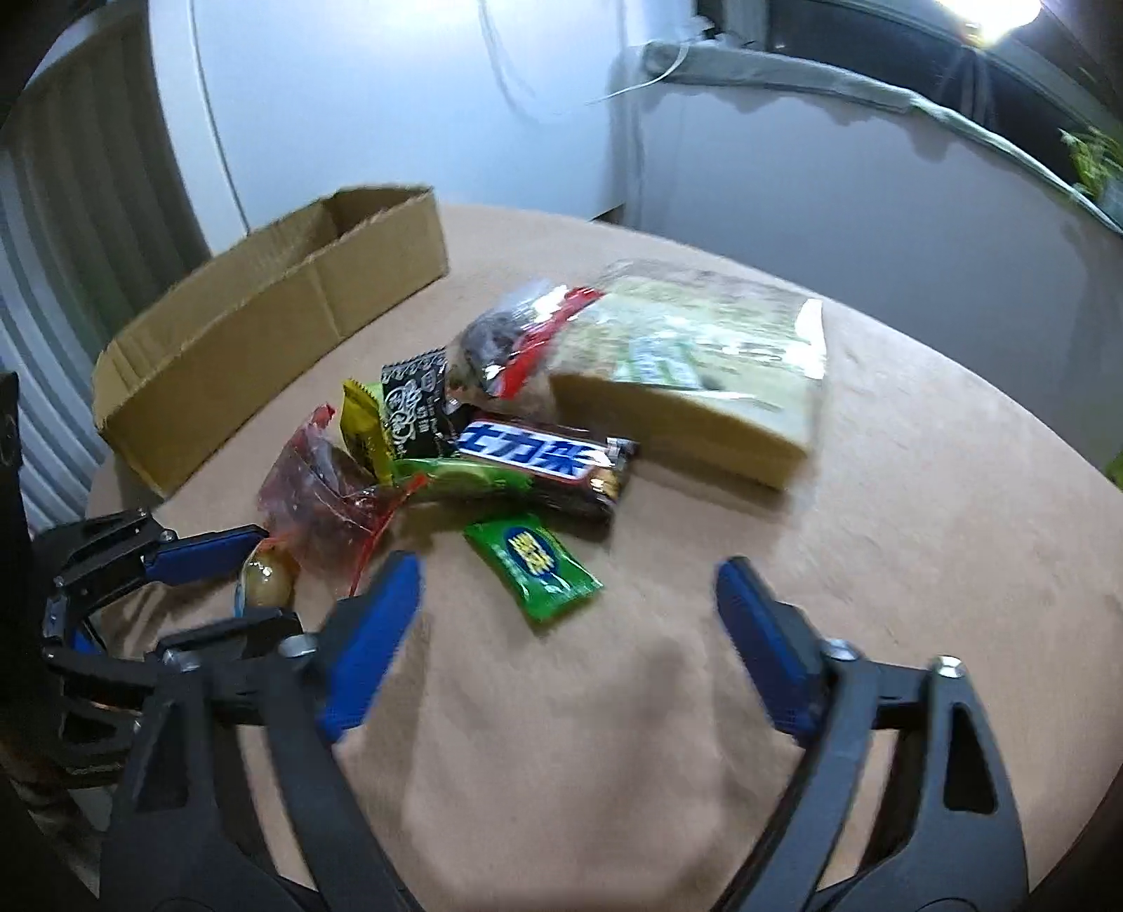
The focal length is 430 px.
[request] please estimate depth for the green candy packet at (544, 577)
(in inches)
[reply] 5.1 in
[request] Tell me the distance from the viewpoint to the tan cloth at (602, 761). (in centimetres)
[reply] 9.6 cm
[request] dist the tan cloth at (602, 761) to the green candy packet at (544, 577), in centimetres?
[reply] 6.0 cm
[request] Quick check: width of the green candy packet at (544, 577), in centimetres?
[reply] 2.2 cm
